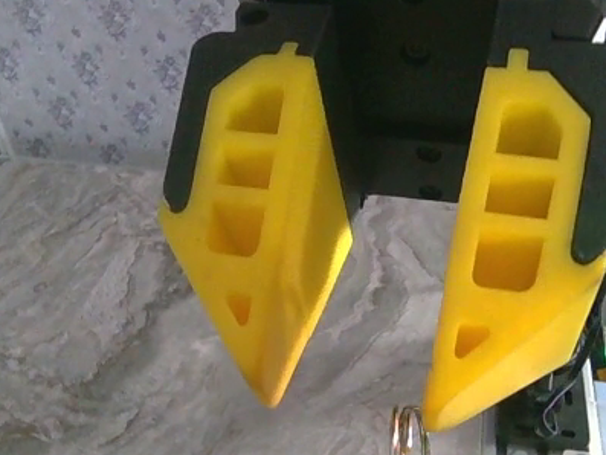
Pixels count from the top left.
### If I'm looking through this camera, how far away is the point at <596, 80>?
It's 10.1 centimetres away.

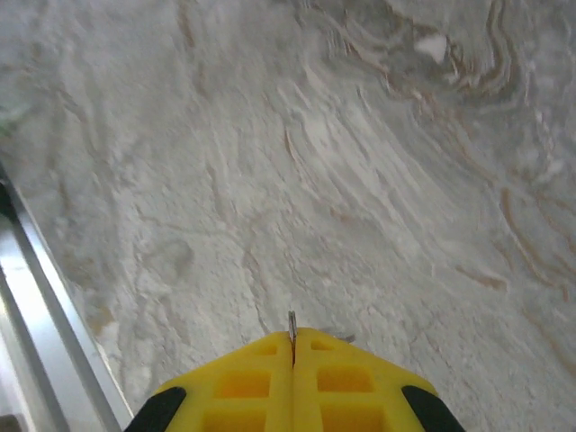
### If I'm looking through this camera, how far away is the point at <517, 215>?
It's 18.0 centimetres away.

